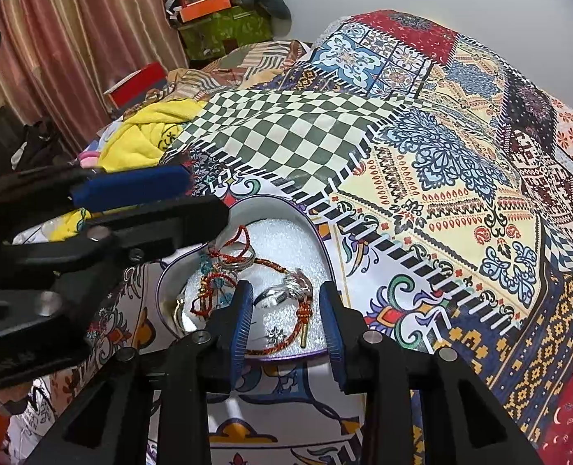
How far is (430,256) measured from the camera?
136mm

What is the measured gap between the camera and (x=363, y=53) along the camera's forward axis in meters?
0.387

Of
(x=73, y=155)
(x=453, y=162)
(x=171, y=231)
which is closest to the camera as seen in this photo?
(x=171, y=231)

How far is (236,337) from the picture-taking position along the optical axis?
7.9 cm

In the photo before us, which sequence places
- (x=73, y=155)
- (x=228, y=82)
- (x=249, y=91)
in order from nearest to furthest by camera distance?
(x=249, y=91) < (x=228, y=82) < (x=73, y=155)

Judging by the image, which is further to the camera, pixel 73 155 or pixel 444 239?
pixel 73 155

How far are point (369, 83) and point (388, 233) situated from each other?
357 millimetres

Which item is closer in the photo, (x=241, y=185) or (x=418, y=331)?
(x=418, y=331)

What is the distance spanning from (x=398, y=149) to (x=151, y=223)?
0.176 meters

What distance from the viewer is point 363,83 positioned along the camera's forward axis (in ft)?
1.219

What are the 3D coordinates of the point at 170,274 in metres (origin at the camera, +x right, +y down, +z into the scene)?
(-0.066, 0.024, 0.133)

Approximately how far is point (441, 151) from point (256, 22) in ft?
5.138

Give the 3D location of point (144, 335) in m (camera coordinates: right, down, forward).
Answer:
(-0.093, 0.069, 0.140)

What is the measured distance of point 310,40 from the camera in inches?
48.69

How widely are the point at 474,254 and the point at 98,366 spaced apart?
27.6cm

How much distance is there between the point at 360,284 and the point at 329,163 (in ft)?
0.316

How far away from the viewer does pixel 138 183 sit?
0.096 meters

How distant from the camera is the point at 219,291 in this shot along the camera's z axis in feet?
0.434

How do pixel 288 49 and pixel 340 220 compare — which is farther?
pixel 288 49

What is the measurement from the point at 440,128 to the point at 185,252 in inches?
9.63

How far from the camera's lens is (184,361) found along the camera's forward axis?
0.064 meters

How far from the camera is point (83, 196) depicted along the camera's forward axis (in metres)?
0.081

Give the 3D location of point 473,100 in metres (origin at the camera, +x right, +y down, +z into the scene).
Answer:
(0.345, -0.239, 0.325)
